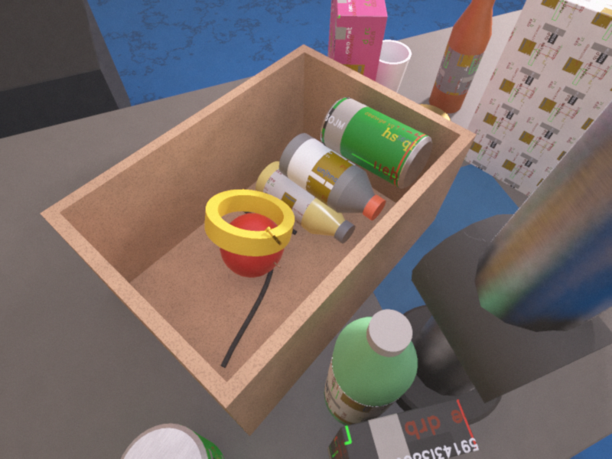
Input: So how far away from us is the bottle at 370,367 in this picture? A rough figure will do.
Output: Approximately 30cm
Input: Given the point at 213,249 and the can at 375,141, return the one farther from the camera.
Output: The point at 213,249
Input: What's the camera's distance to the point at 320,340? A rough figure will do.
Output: Approximately 43cm
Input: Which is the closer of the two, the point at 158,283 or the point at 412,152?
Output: The point at 412,152
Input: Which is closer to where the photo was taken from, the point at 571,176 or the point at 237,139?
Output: The point at 571,176
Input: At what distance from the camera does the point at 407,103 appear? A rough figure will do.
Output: Approximately 48cm
